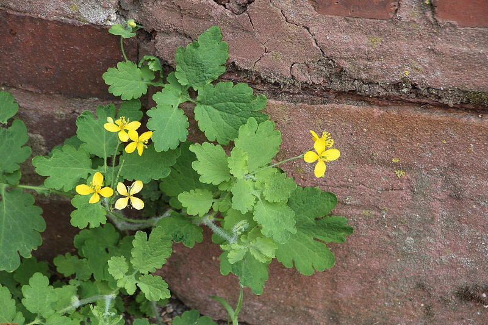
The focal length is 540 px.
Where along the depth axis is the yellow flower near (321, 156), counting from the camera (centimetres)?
30.8
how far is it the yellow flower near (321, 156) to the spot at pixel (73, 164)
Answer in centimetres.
15.2
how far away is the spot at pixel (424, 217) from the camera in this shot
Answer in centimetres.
34.6
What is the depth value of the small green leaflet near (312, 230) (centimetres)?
34.3
